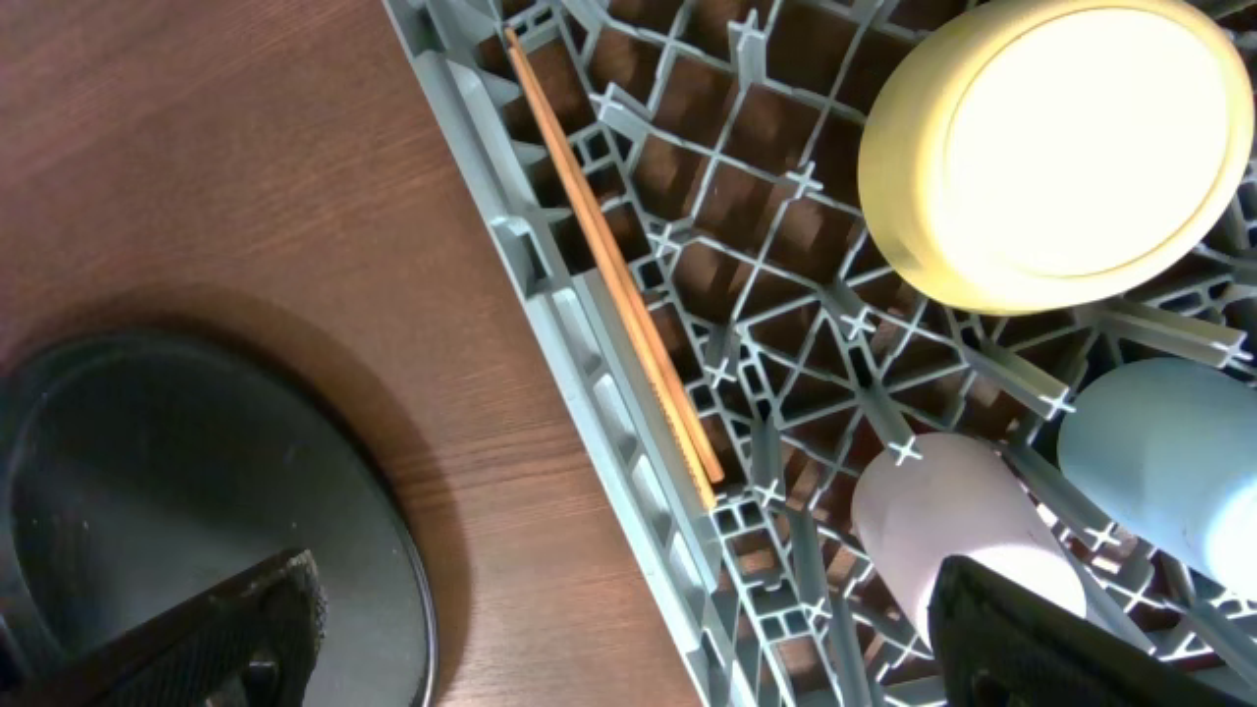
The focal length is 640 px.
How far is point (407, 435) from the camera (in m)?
0.383
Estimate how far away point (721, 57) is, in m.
0.298
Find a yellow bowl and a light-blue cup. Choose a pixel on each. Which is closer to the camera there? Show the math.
Yellow bowl: at (1057, 140), depth ≈ 20.0 cm
Light-blue cup: at (1159, 435), depth ≈ 23.6 cm
Depths: 20.0 < 23.6
Answer: yellow bowl
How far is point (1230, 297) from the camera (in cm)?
26.8
